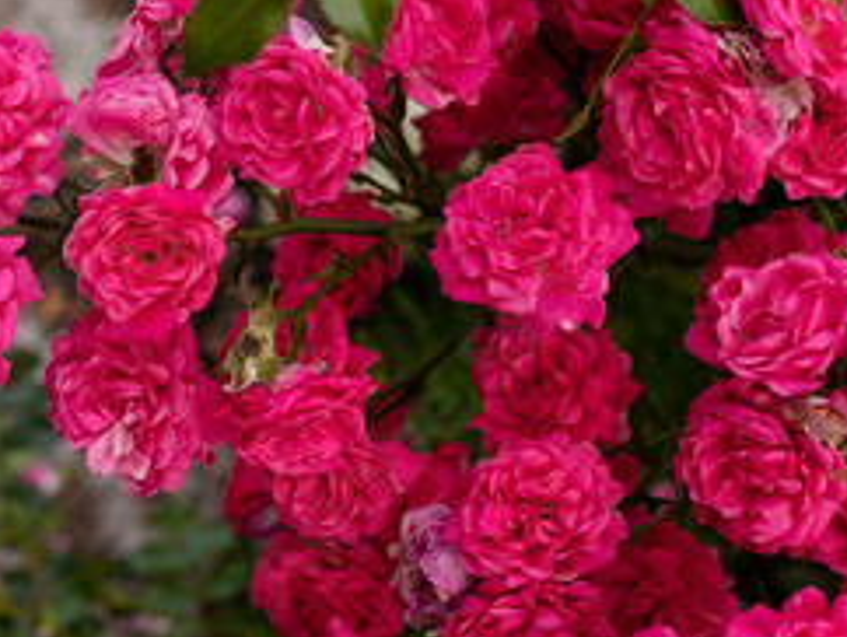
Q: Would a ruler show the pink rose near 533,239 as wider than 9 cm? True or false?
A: False.
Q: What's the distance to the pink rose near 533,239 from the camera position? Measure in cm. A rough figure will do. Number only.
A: 40
